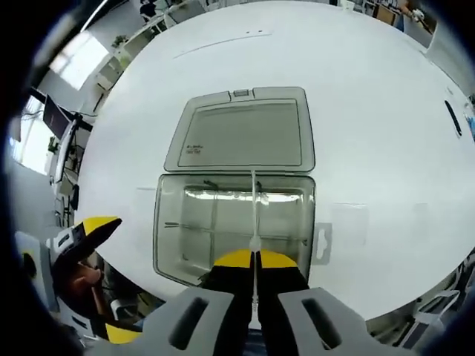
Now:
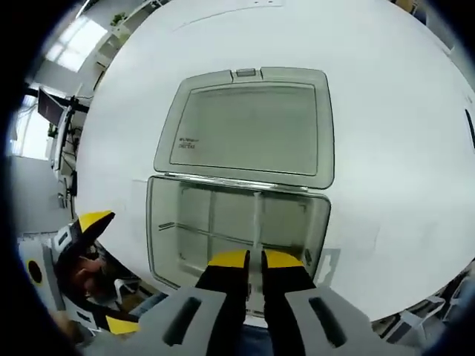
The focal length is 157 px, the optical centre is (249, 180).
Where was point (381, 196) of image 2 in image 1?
[365, 184]
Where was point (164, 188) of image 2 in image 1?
[172, 187]
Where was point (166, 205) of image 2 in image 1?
[172, 205]
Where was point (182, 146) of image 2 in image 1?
[189, 152]
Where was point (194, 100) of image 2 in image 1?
[199, 116]
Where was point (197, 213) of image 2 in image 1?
[200, 212]
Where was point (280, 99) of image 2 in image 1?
[269, 113]
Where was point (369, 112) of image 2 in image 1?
[346, 116]
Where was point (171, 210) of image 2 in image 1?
[177, 209]
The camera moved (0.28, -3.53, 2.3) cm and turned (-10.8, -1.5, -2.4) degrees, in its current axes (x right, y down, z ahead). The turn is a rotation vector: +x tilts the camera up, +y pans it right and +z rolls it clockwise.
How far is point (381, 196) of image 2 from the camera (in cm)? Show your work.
Match in image 1: (365, 184)
Lens distortion: too large to triangulate
Estimated depth ≈ 12.6 cm
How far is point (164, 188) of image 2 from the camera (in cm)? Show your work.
Match in image 1: (172, 187)
Lens distortion: too large to triangulate
Estimated depth ≈ 15.0 cm
